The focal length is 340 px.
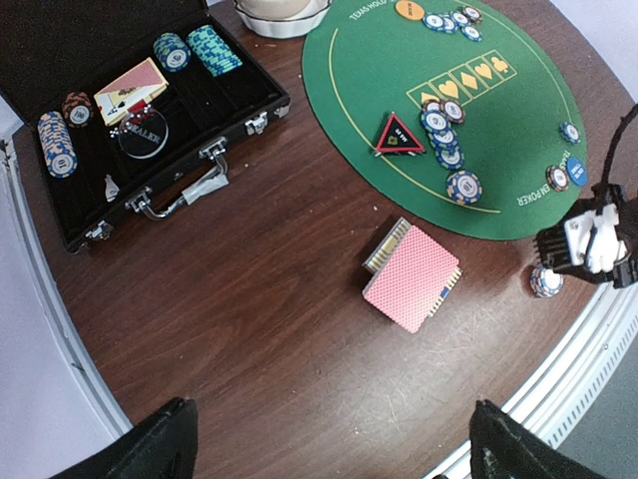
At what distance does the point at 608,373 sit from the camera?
1.185 ft

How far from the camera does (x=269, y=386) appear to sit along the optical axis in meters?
0.322

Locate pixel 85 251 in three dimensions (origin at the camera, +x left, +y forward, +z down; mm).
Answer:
(283, 323, 3)

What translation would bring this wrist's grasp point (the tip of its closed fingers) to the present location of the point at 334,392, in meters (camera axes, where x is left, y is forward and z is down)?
(-0.006, 0.235, 0.095)

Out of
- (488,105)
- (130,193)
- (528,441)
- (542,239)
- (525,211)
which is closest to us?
(528,441)

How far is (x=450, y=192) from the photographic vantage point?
378 mm

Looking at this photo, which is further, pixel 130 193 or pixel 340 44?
pixel 340 44

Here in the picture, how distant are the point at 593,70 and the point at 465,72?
0.393m

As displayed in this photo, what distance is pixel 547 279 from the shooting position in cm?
35.1

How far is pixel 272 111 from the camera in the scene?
1.129ft

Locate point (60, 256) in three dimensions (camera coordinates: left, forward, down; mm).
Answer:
(323, 317, 9)

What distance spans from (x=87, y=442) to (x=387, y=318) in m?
0.412

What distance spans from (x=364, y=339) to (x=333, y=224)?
128 millimetres

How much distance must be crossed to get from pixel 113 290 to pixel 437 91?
48.0 centimetres

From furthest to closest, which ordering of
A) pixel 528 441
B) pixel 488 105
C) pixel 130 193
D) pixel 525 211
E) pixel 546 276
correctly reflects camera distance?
pixel 488 105, pixel 525 211, pixel 546 276, pixel 130 193, pixel 528 441

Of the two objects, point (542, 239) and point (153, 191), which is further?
point (153, 191)

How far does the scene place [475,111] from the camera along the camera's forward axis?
1.356 ft

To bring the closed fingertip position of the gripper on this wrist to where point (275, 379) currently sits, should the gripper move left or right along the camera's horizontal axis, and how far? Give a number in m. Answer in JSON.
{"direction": "left", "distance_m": 0.054}

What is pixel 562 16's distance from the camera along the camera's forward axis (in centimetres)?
52.5

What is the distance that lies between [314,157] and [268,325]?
0.193m

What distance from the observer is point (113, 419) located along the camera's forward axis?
31.7 centimetres

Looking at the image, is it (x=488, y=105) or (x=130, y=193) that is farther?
(x=488, y=105)

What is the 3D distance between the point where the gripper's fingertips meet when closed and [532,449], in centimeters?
5.8

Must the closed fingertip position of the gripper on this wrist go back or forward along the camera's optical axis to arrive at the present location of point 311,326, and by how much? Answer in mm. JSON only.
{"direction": "forward", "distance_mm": 245}

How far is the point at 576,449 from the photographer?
1.098 ft

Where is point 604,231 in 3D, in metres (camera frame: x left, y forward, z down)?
(-0.253, 0.234, -0.017)

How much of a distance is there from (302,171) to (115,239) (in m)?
0.231
